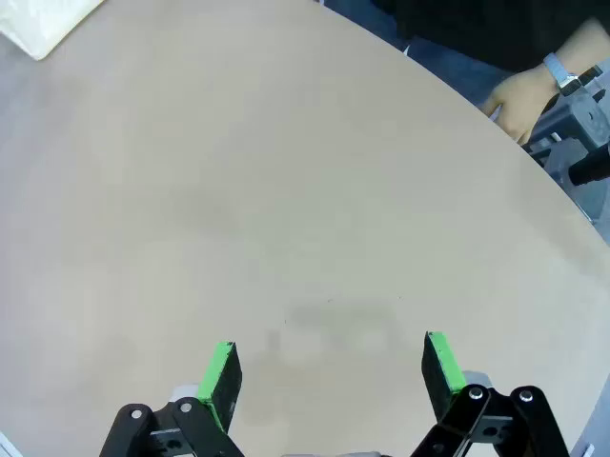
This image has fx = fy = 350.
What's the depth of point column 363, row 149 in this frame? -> 11.2 inches
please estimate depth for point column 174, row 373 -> 9.4 inches
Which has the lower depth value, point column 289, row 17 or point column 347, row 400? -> point column 347, row 400
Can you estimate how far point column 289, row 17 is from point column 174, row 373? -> 13.6 inches
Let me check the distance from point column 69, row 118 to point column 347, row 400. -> 14.0 inches
